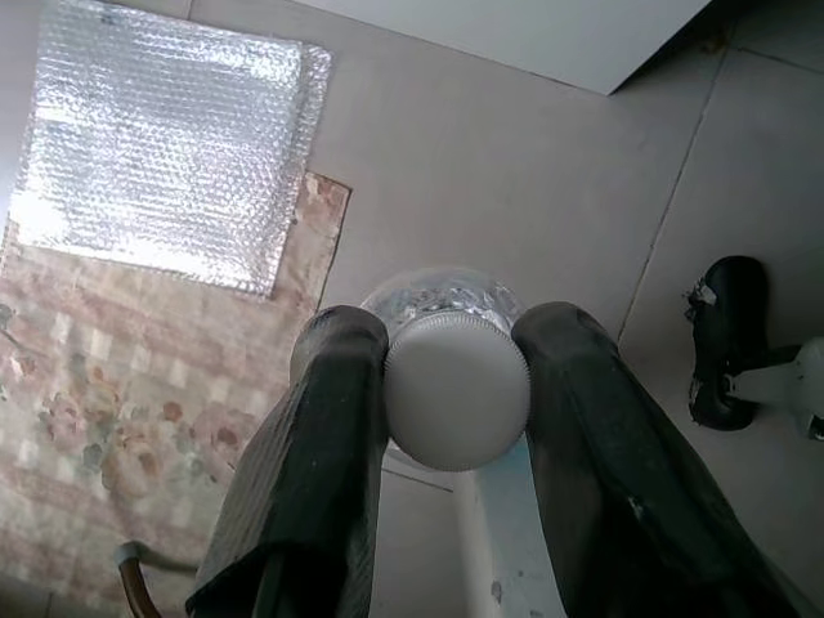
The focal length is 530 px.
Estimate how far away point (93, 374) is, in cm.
66.5
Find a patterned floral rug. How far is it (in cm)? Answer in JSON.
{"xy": [117, 439], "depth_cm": 67.7}
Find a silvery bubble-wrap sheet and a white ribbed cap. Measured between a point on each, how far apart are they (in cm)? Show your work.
Silvery bubble-wrap sheet: at (169, 143), depth ≈ 59.1 cm
White ribbed cap: at (457, 393), depth ≈ 8.7 cm
Difference across the image ≈ 35.2 cm
Depth difference = 59.1 - 8.7 = 50.4 cm
Distance = sqrt(difference across the image^2 + depth difference^2) = sqrt(35.2^2 + 50.4^2) = 61.5 cm
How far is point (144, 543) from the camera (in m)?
0.696
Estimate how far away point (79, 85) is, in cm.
58.4
